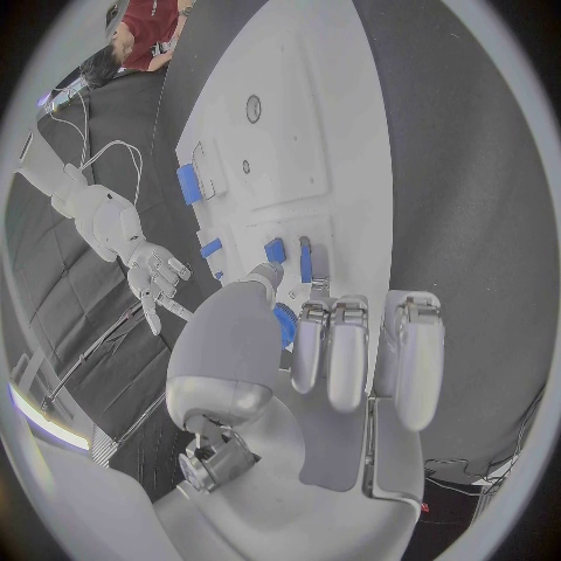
farther target (the blue peg at (276, 250), the surface at (160, 212)): surface at (160, 212)
distance from camera to the surface at (265, 220) (mm): 183
est. distance the blue peg at (276, 250) to the surface at (288, 112) (mm): 107
distance camera to the surface at (375, 171) (mm): 90
